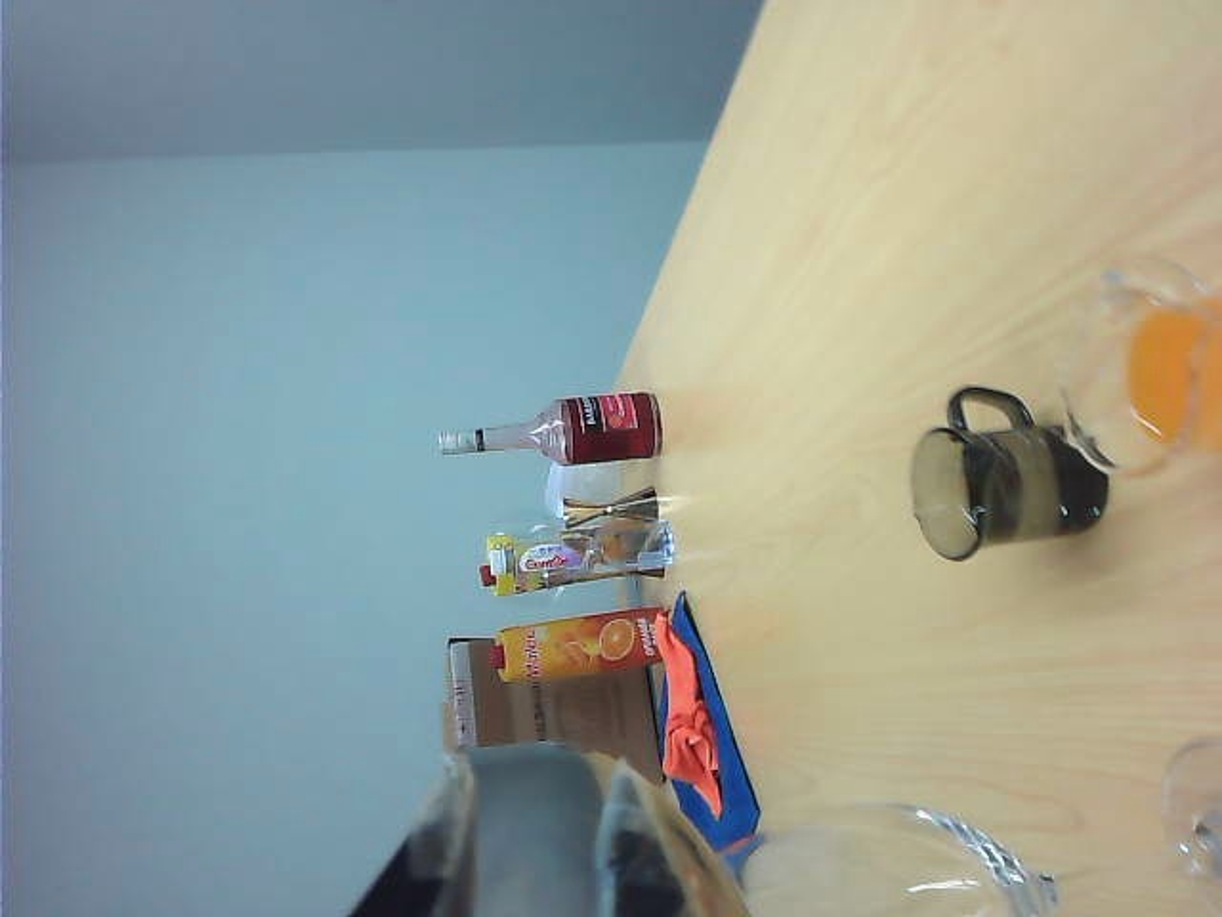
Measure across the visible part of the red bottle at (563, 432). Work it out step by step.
Real size: about 28.9 cm
Edges: (439, 445), (660, 423)
Size in pixels = sqrt((660 - 439)^2 + (445 - 423)^2) = 222 px
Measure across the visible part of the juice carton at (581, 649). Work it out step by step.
Real size: about 8.1 cm
Edges: (576, 617), (585, 675)
Size in pixels = sqrt((585 - 576)^2 + (675 - 617)^2) = 59 px
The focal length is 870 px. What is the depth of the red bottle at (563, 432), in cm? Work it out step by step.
Distance from the camera = focal length * real size / size in pixels = 870 * 28.9 / 222 = 113.3 cm
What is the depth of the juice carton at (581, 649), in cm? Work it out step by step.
Distance from the camera = focal length * real size / size in pixels = 870 * 8.1 / 59 = 119.4 cm
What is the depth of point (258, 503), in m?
2.26
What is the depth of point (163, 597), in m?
2.15
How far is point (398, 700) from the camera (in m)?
2.17
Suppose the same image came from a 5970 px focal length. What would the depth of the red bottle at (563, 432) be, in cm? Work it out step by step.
Distance from the camera = focal length * real size / size in pixels = 5970 * 28.9 / 222 = 777.2 cm
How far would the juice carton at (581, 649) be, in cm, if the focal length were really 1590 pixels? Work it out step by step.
Distance from the camera = focal length * real size / size in pixels = 1590 * 8.1 / 59 = 218.3 cm
